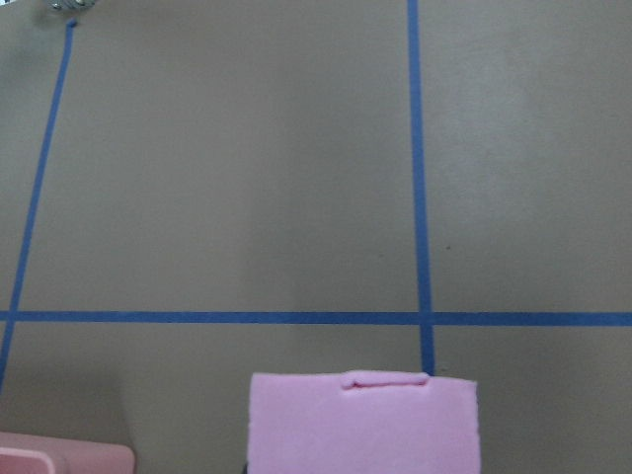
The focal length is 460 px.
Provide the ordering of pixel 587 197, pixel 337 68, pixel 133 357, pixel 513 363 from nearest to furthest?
pixel 513 363 < pixel 587 197 < pixel 133 357 < pixel 337 68

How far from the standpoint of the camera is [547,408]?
320 mm

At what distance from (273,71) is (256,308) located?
0.771 feet

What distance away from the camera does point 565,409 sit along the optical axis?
317 mm

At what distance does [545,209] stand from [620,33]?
0.174 meters

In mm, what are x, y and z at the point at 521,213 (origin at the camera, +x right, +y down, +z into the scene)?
(163, -17, 361)

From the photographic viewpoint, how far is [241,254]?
0.405m

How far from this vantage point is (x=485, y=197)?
1.217 feet

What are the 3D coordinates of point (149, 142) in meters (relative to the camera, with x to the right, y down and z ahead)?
(-0.169, -0.094, 0.463)

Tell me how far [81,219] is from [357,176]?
0.913ft

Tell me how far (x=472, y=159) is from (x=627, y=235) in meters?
0.127

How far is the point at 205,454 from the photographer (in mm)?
363

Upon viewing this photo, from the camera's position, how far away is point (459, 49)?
41.5 centimetres

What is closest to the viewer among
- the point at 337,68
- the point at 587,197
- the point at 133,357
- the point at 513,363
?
the point at 513,363

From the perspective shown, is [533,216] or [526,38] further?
[526,38]

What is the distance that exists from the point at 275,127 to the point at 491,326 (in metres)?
0.259

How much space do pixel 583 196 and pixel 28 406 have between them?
0.506 m

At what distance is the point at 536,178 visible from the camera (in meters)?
0.366

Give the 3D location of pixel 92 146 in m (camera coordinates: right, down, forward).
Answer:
(-0.235, -0.093, 0.478)

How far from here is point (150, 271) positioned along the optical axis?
421 millimetres

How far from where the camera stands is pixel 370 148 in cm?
40.6

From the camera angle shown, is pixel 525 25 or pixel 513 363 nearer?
pixel 513 363

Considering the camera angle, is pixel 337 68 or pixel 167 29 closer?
pixel 337 68
